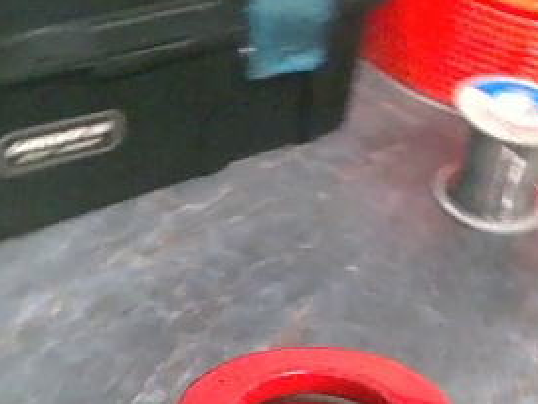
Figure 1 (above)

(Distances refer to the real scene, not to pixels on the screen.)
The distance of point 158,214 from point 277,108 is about nine centimetres.
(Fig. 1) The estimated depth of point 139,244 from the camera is forty-one centimetres.
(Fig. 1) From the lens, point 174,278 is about thirty-nine centimetres away.
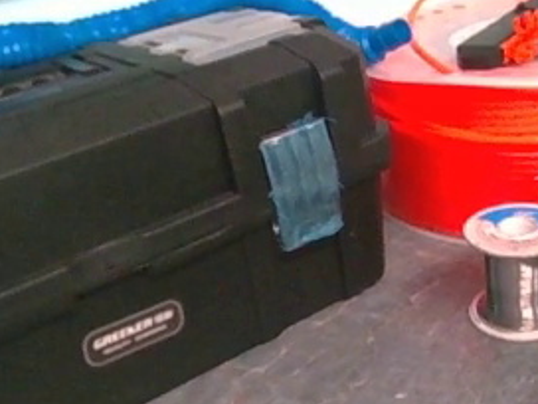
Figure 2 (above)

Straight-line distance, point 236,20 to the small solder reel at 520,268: twenty-six centimetres.
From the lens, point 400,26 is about fifty-nine centimetres away.
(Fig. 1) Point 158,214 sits forty-two centimetres from the camera.
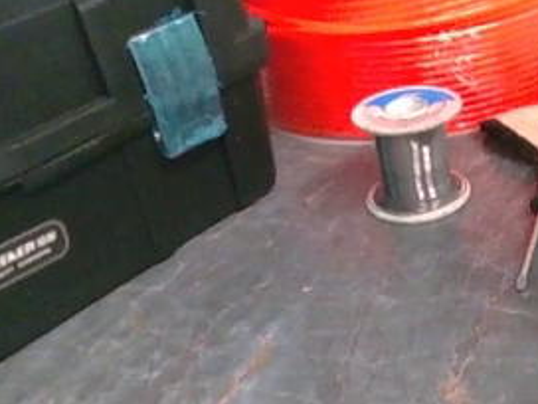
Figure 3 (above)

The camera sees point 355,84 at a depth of fifty-five centimetres.
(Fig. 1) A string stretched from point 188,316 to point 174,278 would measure three centimetres.
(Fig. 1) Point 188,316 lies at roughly thirty-seven centimetres from the camera.
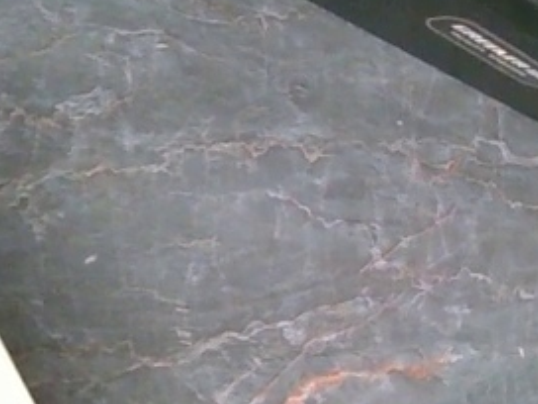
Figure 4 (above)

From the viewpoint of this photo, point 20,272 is twenty-five centimetres away.
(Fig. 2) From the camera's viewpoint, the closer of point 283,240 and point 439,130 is point 283,240.
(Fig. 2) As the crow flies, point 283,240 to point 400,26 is twenty-two centimetres.
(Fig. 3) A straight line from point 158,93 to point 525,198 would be twenty-two centimetres long.
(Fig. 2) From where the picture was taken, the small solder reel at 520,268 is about forty-five centimetres away.
